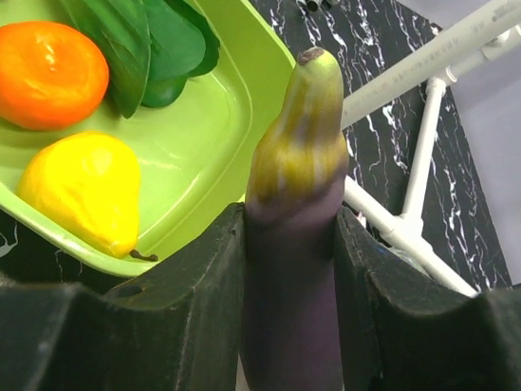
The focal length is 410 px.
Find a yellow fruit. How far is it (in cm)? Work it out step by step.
Location: (81, 177)
Edge pixels: (40, 152), (137, 212)
Size in the image = √((137 − 40)² + (212 − 152)²) = 114 px
Physical size ≈ 6.9 cm
Depth = focal length × physical size / size in the image = 410 × 6.9 / 114 = 24.8 cm
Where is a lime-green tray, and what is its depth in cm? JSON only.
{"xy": [193, 139], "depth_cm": 39.2}
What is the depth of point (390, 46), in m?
0.730
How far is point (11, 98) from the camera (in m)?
0.261
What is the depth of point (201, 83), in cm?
42.2
